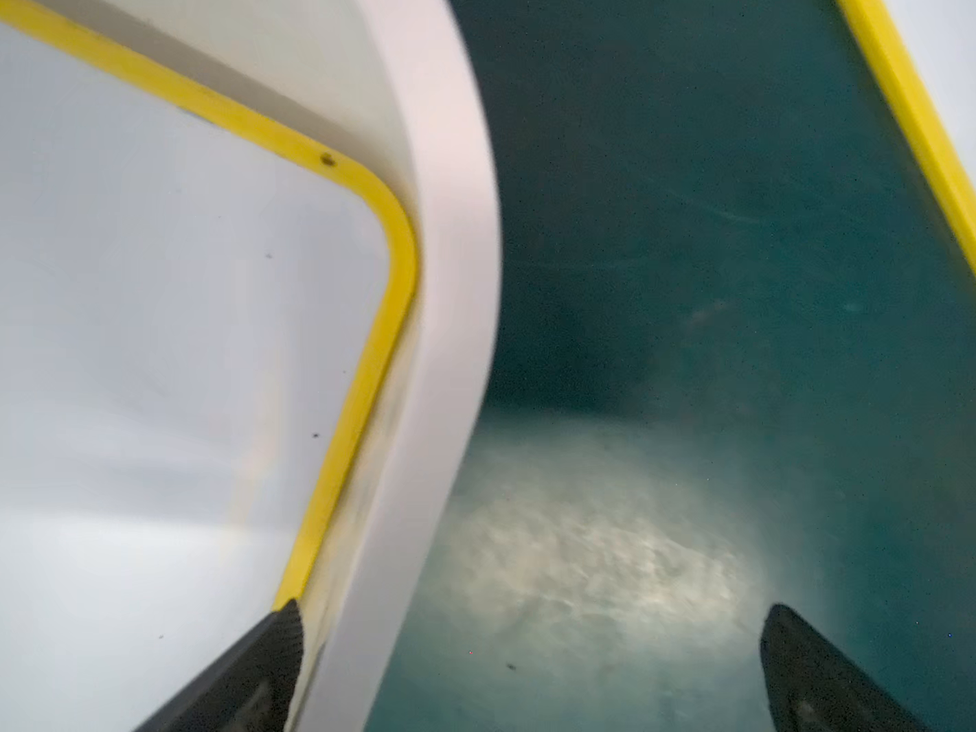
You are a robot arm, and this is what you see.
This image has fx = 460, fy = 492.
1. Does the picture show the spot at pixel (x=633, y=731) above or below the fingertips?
The spot at pixel (x=633, y=731) appears below the fingertips in the picture.
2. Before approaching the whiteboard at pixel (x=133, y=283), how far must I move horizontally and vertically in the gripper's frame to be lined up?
It's 9 cm to the left and 5 cm up in the gripper's frame.
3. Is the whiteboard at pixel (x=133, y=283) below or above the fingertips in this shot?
In the shot, the whiteboard at pixel (x=133, y=283) is above the fingertips.
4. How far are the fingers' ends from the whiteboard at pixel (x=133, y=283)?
The whiteboard at pixel (x=133, y=283) is 11 cm away.
